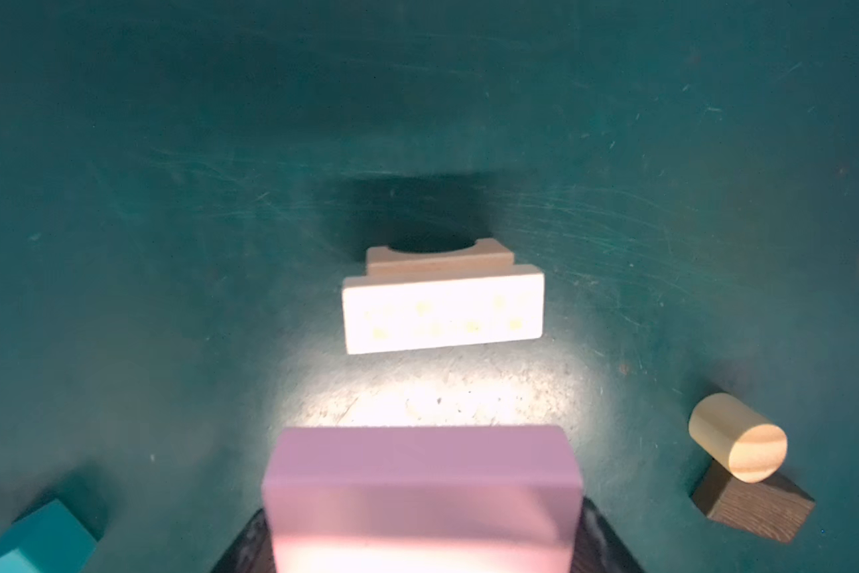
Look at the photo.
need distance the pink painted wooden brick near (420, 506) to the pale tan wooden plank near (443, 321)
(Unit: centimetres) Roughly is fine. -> 8 centimetres.
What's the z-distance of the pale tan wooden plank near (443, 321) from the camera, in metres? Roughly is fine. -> 0.16 metres.
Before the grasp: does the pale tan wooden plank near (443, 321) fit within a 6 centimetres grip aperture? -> Yes.
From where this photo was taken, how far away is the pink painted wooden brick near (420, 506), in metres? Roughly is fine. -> 0.08 metres.
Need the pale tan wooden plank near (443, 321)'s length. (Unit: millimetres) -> 72 millimetres.
